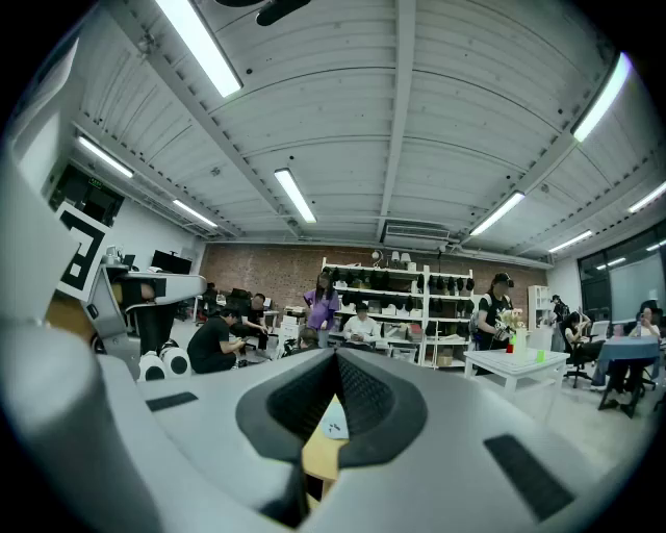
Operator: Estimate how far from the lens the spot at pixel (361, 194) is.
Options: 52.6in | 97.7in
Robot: 97.7in
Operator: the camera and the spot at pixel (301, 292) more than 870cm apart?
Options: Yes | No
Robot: No
